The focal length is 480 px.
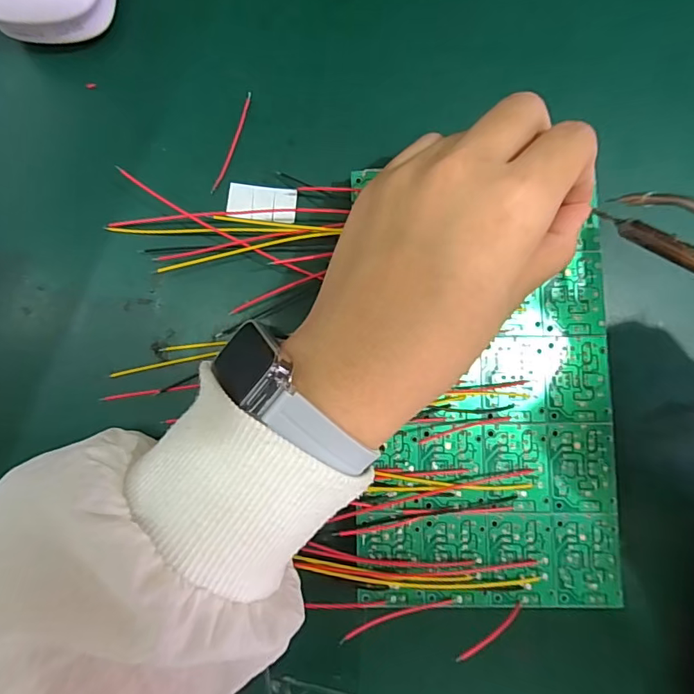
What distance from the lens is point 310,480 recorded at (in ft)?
0.489

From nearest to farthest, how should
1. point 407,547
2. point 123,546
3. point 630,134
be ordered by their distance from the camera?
point 123,546
point 407,547
point 630,134

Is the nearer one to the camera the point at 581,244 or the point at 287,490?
the point at 287,490

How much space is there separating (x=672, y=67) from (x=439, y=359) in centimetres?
18.7

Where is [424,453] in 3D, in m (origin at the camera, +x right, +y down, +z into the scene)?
(0.030, 0.042, 0.200)

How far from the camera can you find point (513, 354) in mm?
203

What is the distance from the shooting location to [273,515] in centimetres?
14.9

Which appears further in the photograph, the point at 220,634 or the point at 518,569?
the point at 518,569

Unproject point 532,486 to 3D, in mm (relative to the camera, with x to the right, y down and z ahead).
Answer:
(72, 54, 203)

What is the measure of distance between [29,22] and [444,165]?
184 mm

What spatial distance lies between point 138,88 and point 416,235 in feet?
0.489

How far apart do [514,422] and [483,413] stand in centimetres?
1.3

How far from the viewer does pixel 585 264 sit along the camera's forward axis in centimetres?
20.5

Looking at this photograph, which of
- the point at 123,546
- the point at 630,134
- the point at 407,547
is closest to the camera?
the point at 123,546

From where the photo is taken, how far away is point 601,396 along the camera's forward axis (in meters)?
0.205

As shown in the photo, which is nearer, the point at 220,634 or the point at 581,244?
the point at 220,634

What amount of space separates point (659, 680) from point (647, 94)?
9.87 inches

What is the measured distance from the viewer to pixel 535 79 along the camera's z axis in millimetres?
213

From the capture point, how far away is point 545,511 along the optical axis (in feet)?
0.669

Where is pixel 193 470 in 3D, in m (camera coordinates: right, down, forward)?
(-0.049, 0.038, 0.149)

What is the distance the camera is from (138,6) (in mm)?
197

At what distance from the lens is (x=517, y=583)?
202 millimetres

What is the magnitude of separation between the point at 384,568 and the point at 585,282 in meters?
0.141
